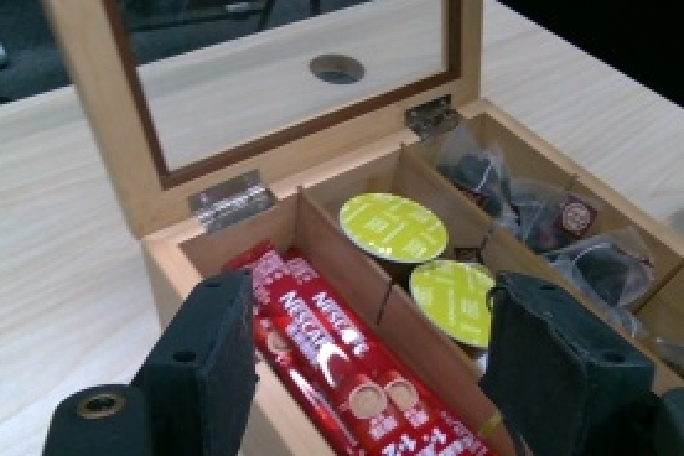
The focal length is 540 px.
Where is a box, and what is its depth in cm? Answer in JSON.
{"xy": [197, 142], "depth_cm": 24.5}
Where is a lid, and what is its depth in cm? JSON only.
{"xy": [226, 110], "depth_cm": 25.1}
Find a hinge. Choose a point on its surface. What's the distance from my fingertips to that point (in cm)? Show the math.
Where the fingertips would meet: pixel (375, 323), depth ≈ 11.4 cm
Hinge: pixel (236, 199), depth ≈ 25.7 cm
Ahead = object depth − fingertip depth = 25.7 − 11.4 = 14.3 cm
Right of the fingertips ≈ -5.4 cm
Down from the fingertips ≈ -5.0 cm
Distance = √(ahead² + right² + down²) = √(14.3² + (-5.4)² + (-5.0)²) = 16.1 cm
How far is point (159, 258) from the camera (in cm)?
23.1
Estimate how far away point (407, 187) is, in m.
0.302
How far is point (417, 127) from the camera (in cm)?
30.7
